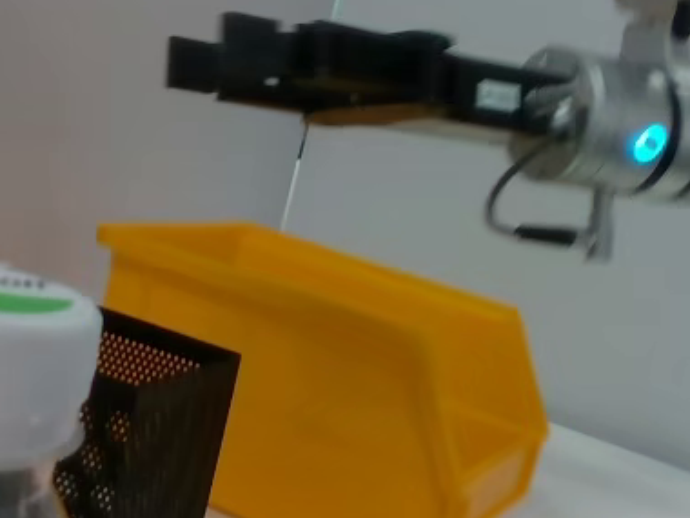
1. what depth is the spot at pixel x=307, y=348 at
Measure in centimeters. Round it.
Approx. 51cm
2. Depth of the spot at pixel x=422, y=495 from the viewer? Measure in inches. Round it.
Approx. 19in
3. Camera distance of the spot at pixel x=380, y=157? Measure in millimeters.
Approx. 933mm
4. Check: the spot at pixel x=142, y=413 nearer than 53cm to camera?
Yes
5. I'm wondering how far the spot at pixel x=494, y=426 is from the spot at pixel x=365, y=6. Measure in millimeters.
Approx. 450mm
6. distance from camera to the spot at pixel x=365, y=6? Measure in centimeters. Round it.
Approx. 93cm
